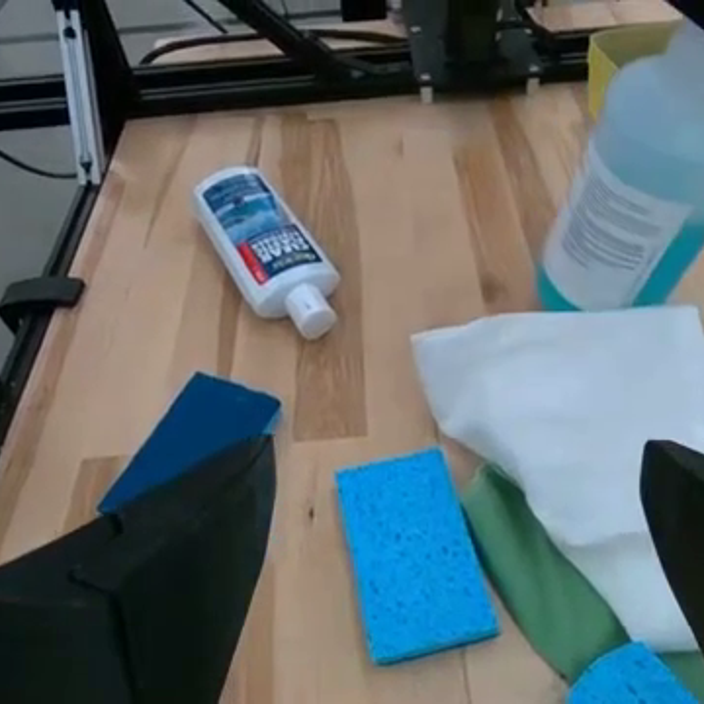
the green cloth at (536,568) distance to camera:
33 centimeters.
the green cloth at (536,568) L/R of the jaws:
Right.
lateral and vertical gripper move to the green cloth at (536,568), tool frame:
Right by 6 centimeters, then down by 16 centimeters.
